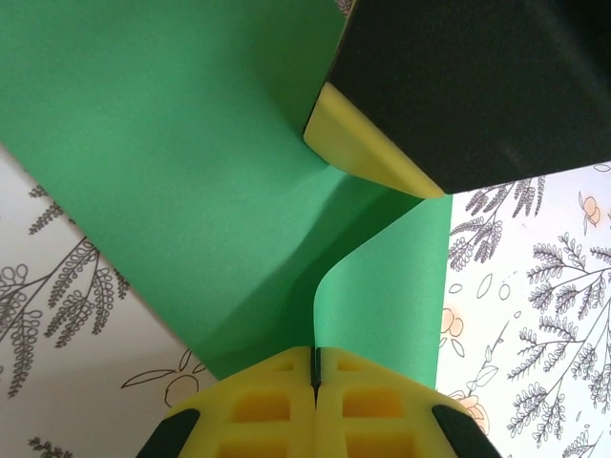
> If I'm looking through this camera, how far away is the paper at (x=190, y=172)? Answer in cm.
~9.4 cm
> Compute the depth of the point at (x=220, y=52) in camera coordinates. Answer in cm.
~9.9 cm
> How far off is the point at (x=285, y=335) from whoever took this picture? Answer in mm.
~103 mm
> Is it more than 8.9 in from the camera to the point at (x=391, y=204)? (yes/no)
no
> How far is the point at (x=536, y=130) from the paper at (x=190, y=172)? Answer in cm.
~7.6 cm
